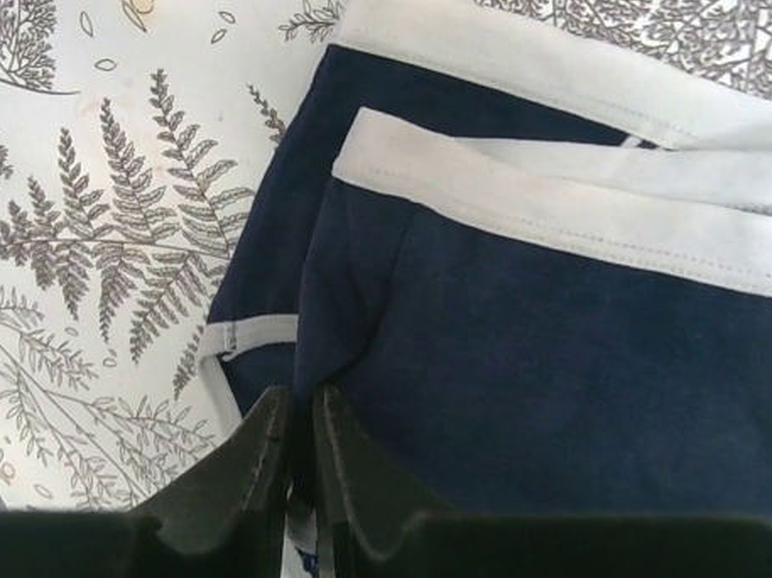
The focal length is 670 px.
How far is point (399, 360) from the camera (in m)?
0.17
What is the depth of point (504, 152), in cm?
16.0
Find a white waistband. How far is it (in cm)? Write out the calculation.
Position in the image: (607, 83)
Endpoints: (582, 115), (604, 44)
Size in pixels = √((604 - 582)² + (115 - 44)²) = 74 px
Physical size ≈ 1.6 cm
Distance = focal length · physical size / size in pixels = 670 · 1.6 / 74 = 14.5 cm
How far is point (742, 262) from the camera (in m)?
0.14
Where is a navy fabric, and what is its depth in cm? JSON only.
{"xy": [539, 379], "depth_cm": 16.6}
